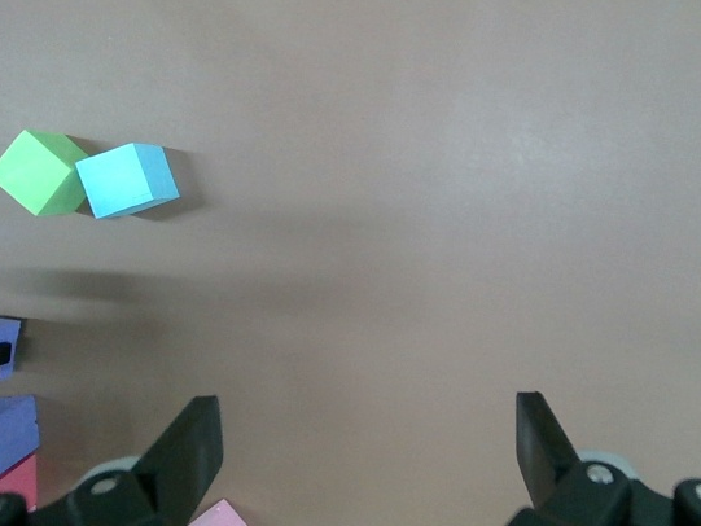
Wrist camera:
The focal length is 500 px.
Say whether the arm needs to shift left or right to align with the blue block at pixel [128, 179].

Should be left.

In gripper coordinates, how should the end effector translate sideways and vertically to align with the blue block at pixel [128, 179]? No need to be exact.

Go 25 centimetres left and 6 centimetres up.

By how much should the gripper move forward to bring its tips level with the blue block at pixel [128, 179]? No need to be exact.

33 centimetres forward.

